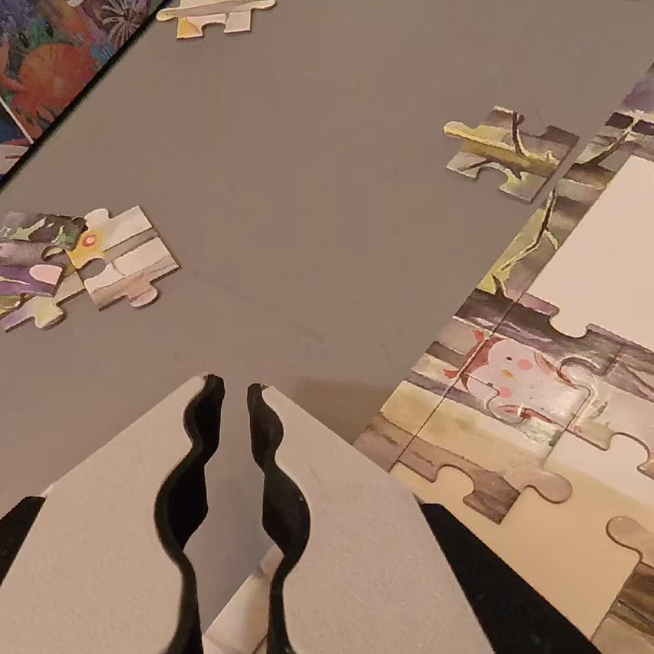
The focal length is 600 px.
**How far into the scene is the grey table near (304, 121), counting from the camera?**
24.8 cm

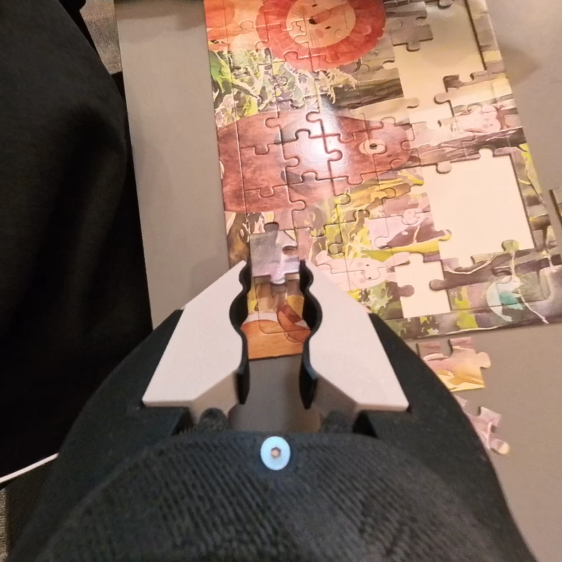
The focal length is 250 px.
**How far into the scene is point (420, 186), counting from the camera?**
17.5 cm

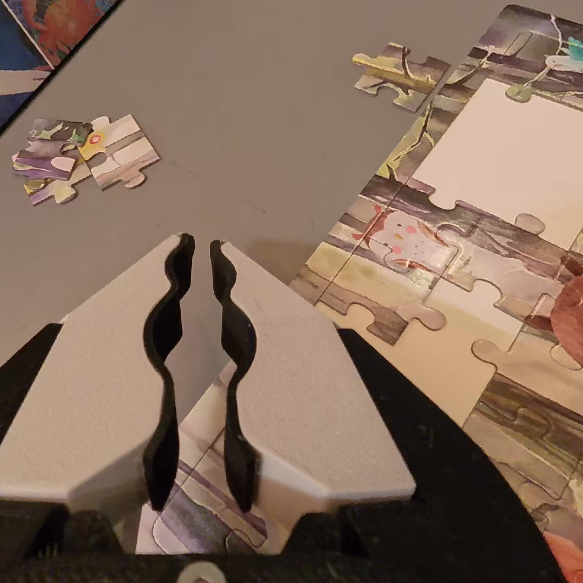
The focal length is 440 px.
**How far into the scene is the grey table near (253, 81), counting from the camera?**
22.1 cm

